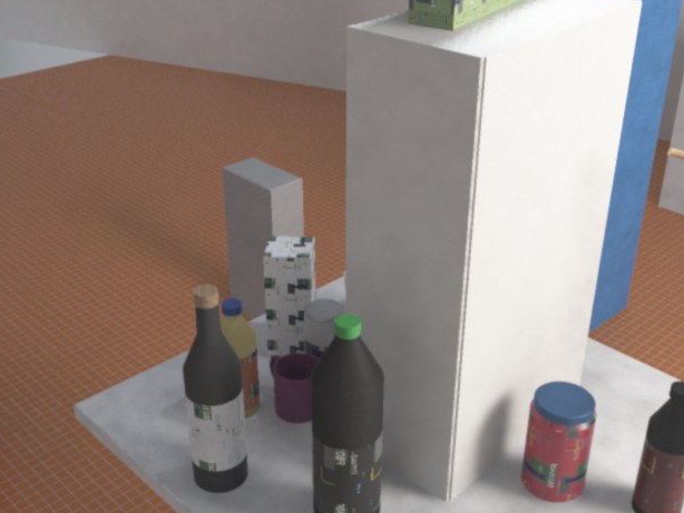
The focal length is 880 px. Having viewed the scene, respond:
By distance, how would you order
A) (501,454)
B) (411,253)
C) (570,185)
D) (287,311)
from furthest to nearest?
(287,311) > (501,454) > (570,185) > (411,253)

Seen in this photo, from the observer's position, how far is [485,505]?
119.1cm

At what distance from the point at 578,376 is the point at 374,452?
469mm

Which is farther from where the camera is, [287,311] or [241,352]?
[287,311]

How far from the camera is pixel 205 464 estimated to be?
1189mm

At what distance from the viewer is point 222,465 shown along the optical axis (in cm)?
118.8

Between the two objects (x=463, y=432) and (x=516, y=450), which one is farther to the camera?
(x=516, y=450)

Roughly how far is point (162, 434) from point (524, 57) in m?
0.76

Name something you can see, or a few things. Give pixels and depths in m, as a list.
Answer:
- bottle (214, 401): 1.136 m
- box (287, 292): 1.429 m
- jar (558, 441): 1.140 m
- mug (293, 392): 1.313 m

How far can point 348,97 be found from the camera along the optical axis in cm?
105.1

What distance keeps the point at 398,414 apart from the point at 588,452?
0.26 m

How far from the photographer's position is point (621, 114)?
1.19 meters

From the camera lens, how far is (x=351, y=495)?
1.09 meters

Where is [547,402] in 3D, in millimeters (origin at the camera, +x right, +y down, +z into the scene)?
(268, 190, 1151)

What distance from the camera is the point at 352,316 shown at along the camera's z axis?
3.376 feet

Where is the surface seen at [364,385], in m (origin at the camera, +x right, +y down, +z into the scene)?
(0.026, 0.150, 1.025)

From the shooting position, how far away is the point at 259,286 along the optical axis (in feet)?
9.65

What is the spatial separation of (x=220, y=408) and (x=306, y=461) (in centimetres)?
19.1
